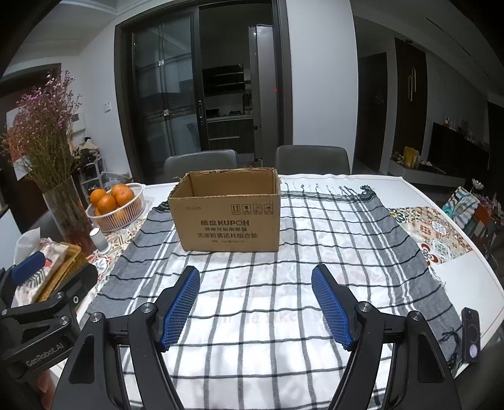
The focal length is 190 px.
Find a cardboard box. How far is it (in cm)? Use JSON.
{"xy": [223, 211], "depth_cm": 37.8}
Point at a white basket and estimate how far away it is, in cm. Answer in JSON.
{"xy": [109, 222], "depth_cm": 51.1}
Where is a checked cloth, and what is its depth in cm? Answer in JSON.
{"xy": [256, 343], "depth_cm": 26.3}
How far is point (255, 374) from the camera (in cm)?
21.8
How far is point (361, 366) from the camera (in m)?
0.04
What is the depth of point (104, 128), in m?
1.32
